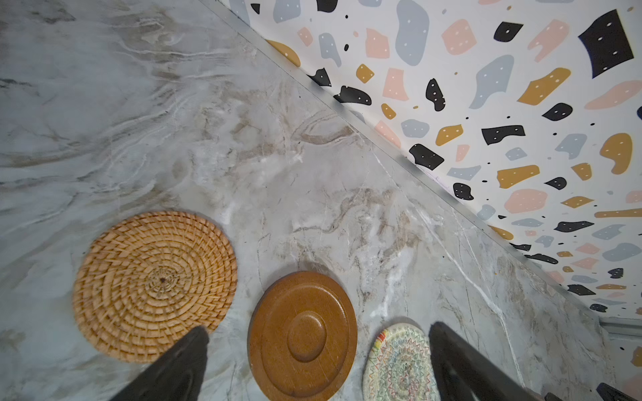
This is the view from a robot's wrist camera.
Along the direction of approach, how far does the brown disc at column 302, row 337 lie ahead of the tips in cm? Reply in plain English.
The approach depth from the fingertips to the brown disc at column 302, row 337 is about 7.9 centimeters.
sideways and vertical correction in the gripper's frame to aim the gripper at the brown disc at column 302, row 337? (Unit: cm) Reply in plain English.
Aligning the claw with the brown disc at column 302, row 337 in the gripper's frame takes 1.2 centimeters left and 10.6 centimeters down.
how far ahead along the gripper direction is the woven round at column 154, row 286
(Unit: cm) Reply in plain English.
Looking down the gripper's axis, the fingertips are behind the woven round at column 154, row 286 by 7.2 centimeters.
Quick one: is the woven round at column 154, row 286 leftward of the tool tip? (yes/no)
yes
